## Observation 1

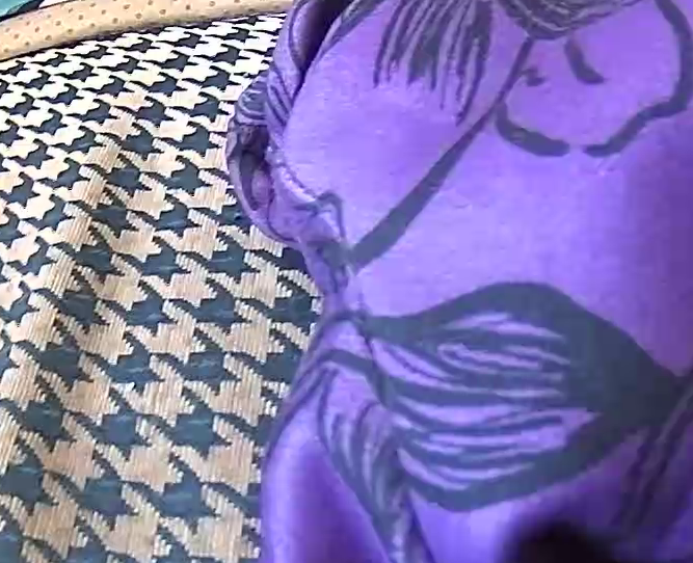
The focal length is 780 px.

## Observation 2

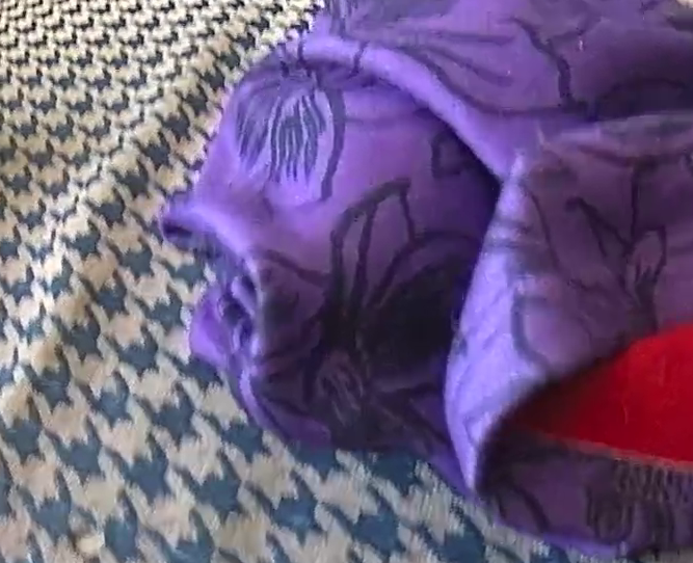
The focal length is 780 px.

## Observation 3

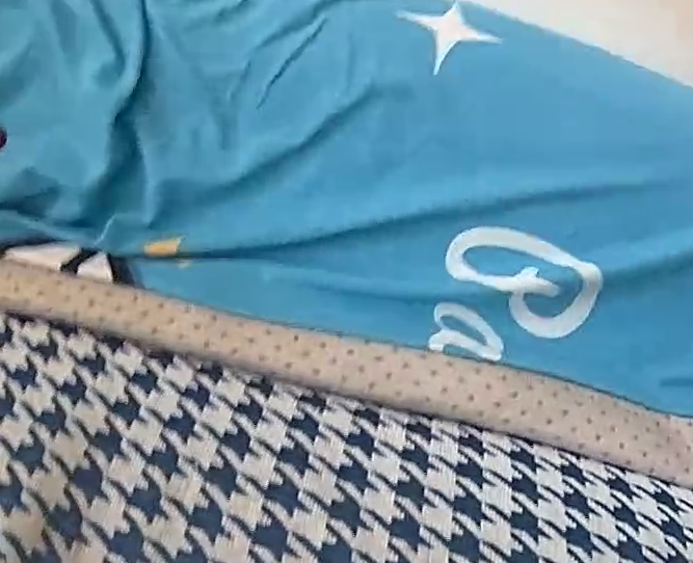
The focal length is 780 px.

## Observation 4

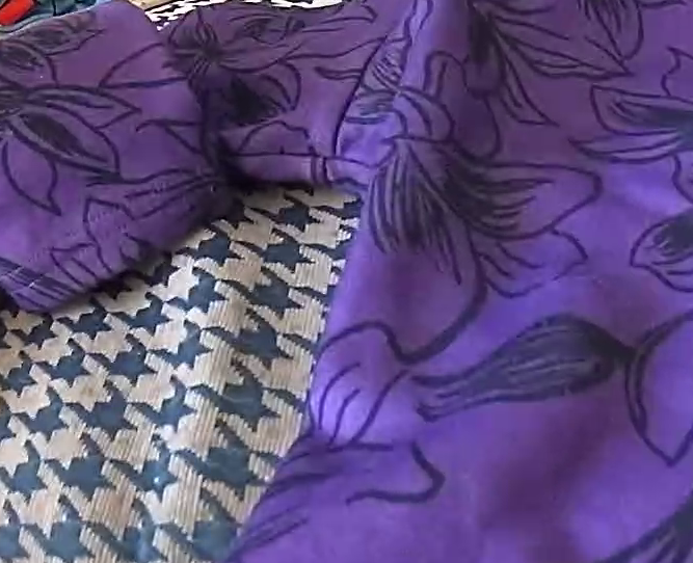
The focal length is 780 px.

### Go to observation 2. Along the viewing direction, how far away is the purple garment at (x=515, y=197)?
14.4 cm

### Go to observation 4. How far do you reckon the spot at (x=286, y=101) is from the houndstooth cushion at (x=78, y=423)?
13.8 cm

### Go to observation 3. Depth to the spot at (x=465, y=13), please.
36.5 cm

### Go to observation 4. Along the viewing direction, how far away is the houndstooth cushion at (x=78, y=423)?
22.4 cm

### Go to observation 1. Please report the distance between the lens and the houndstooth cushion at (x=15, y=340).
24.2 cm

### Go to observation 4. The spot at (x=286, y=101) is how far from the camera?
28.6 cm

